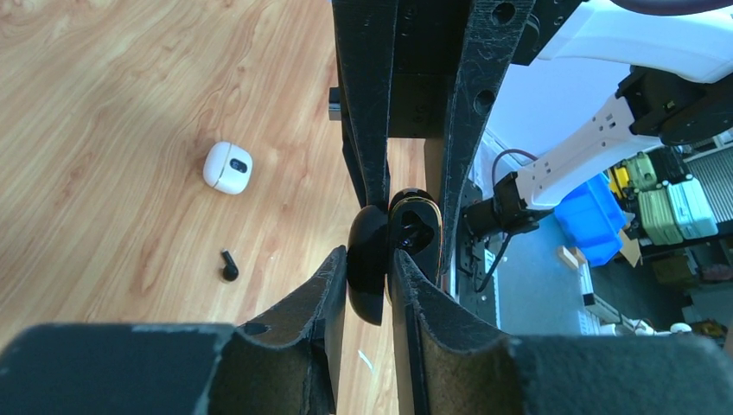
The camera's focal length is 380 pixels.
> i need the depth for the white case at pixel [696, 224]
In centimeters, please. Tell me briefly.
From the lens, the white case at pixel [696, 224] is about 322 centimeters away.
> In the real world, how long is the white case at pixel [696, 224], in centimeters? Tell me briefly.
The longest side of the white case at pixel [696, 224] is approximately 51 centimeters.
